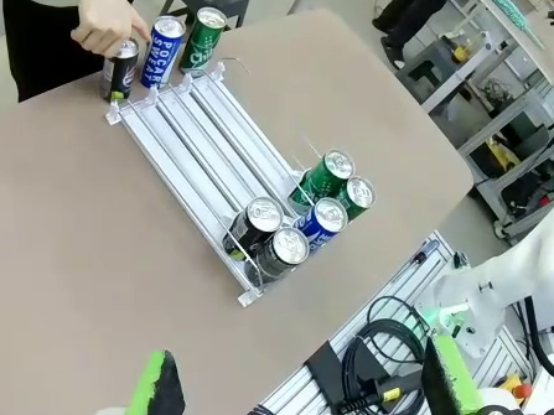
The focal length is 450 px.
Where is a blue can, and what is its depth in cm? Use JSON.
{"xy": [326, 218], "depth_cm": 60.5}
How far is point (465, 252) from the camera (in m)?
2.254
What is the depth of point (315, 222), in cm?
60.6
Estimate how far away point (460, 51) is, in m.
2.384
